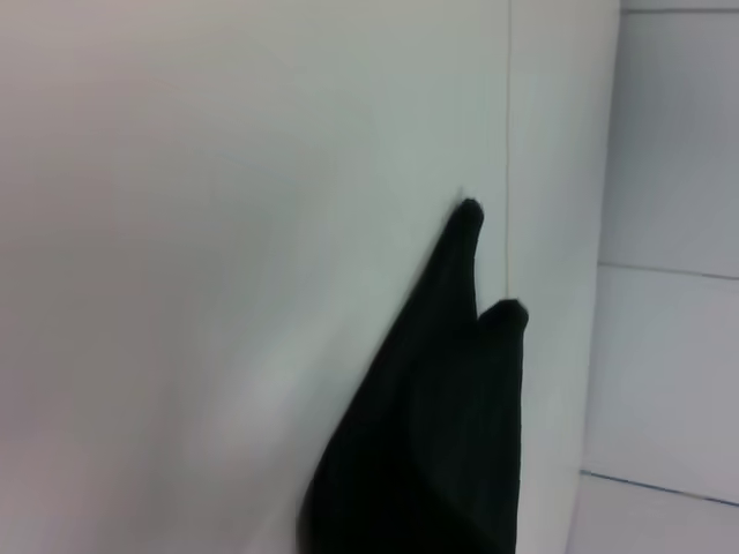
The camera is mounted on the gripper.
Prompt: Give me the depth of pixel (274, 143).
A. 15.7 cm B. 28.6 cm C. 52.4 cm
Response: A.

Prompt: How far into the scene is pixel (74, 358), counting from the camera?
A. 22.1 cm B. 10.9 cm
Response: B.

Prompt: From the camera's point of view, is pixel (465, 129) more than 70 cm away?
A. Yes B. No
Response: B.

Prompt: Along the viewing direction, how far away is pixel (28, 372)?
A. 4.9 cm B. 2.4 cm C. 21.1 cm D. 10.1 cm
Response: D.

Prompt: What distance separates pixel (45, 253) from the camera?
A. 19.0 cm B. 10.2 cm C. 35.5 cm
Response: B.

